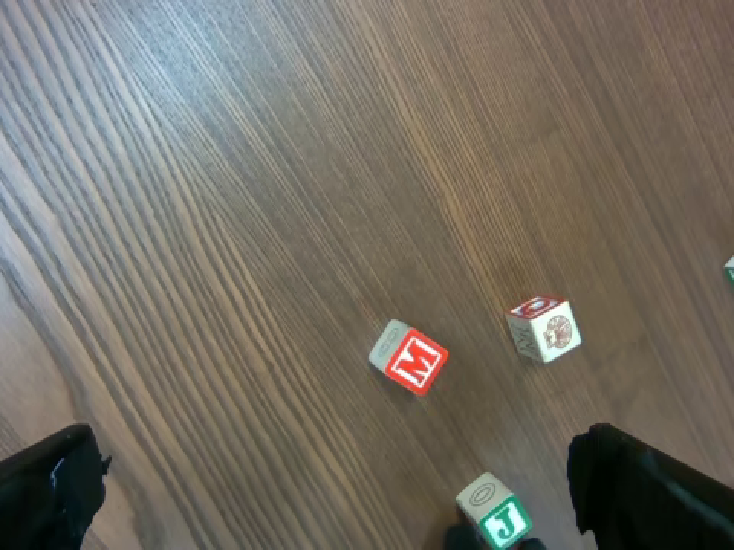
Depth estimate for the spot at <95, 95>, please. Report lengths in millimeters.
approx. 253 mm
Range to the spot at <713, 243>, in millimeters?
approx. 380 mm
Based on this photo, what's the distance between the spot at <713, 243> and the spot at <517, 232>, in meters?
approx. 0.167 m
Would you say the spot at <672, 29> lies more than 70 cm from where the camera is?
nope
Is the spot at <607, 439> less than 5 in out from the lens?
yep
